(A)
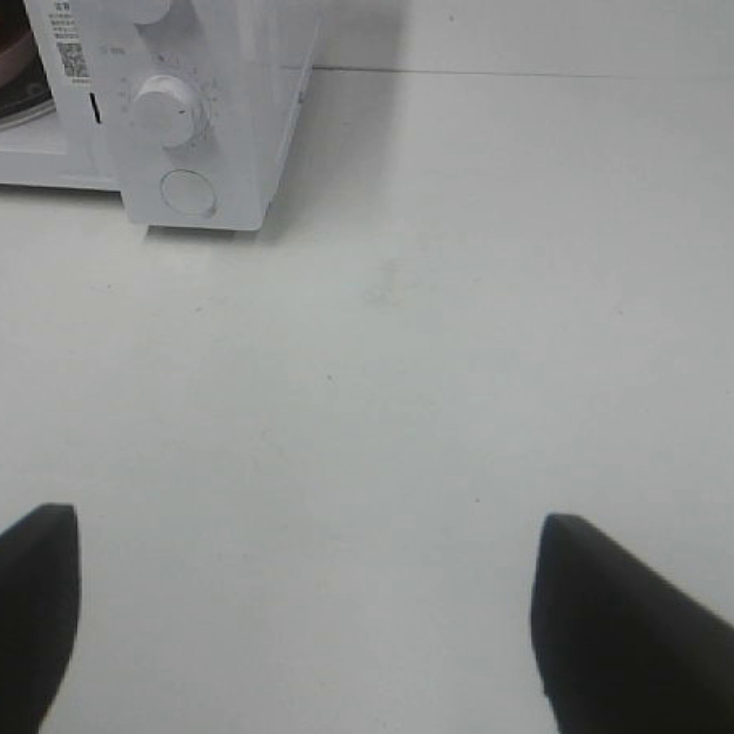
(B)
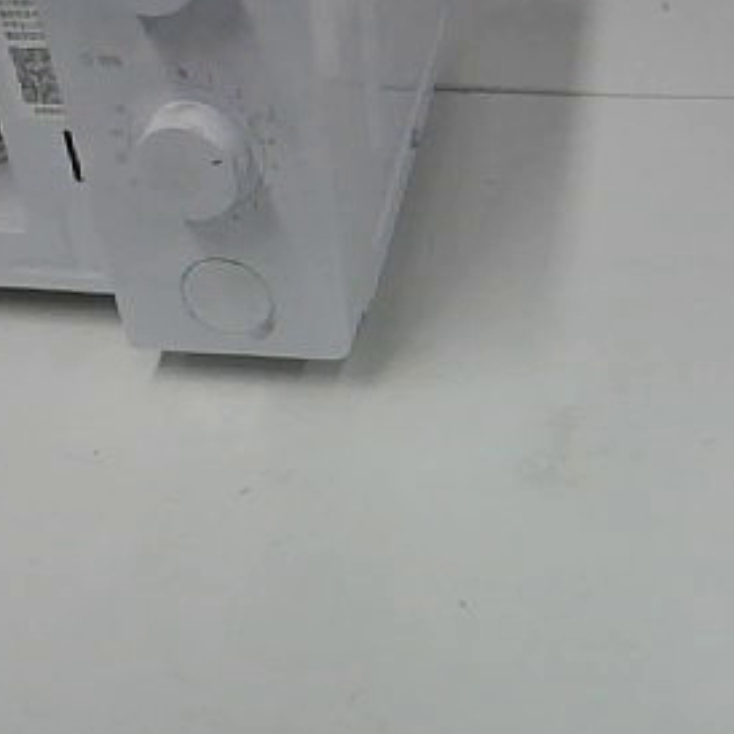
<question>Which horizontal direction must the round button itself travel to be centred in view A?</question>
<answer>Right.</answer>
